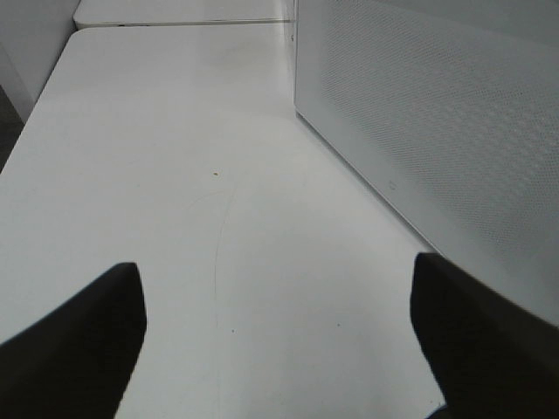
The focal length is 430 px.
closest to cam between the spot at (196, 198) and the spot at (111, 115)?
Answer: The spot at (196, 198).
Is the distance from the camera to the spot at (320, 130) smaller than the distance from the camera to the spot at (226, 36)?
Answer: Yes.
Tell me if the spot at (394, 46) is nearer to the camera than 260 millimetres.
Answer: No.
